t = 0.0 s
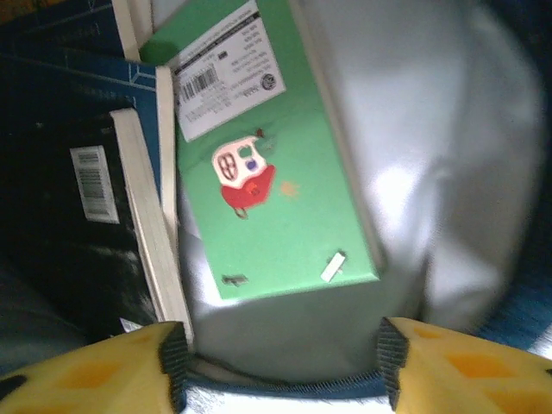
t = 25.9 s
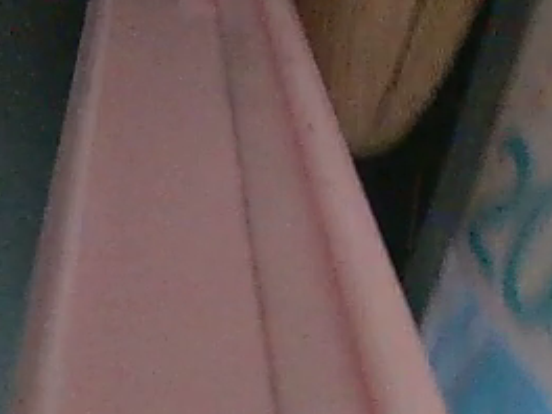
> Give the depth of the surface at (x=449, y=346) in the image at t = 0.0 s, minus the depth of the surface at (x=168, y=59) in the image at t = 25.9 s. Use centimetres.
-3.3 cm
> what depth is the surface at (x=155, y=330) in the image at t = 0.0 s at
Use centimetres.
~8.3 cm
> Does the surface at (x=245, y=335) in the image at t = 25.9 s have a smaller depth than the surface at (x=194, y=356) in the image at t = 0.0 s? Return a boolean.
true
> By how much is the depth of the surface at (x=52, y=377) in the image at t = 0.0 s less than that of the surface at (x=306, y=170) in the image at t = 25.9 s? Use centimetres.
2.5 cm
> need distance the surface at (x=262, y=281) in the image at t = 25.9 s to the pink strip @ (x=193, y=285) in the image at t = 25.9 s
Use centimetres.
~0.6 cm
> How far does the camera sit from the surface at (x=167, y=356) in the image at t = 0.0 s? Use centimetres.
~8.0 cm
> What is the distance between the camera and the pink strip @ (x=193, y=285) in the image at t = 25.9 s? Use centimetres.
~7.5 cm
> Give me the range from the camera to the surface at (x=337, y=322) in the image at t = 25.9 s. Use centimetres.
~7.2 cm
